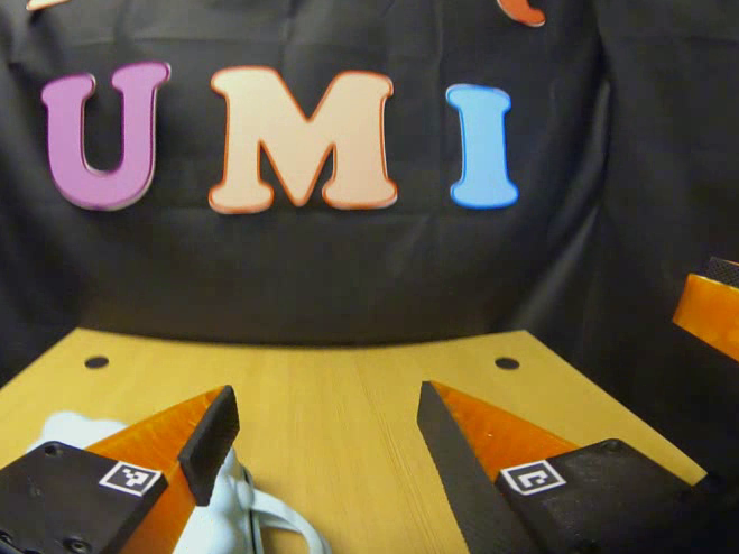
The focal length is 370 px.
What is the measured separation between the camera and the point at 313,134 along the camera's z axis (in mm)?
579

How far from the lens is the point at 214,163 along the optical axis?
0.554 m

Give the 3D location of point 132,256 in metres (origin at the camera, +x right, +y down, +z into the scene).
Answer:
(-0.451, -0.034, 0.580)

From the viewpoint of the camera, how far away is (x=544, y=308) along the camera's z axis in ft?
2.765

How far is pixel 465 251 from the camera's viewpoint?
73.5 centimetres

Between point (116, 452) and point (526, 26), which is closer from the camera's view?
point (116, 452)

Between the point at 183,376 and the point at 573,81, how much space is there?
1.084m

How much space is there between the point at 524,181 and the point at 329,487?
2.392ft

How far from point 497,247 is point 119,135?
2.661 ft

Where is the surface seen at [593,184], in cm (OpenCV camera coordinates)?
(55.8, -23.5, 72.9)

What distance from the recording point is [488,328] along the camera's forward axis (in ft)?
2.758

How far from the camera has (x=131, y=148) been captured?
0.495 meters

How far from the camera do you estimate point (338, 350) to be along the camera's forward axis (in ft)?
2.347

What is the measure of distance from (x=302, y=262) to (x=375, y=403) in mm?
318

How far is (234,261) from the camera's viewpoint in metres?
0.636

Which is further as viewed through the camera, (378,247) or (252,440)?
(378,247)

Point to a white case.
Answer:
[224, 547]

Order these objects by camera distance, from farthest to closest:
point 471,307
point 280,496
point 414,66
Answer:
point 471,307, point 414,66, point 280,496
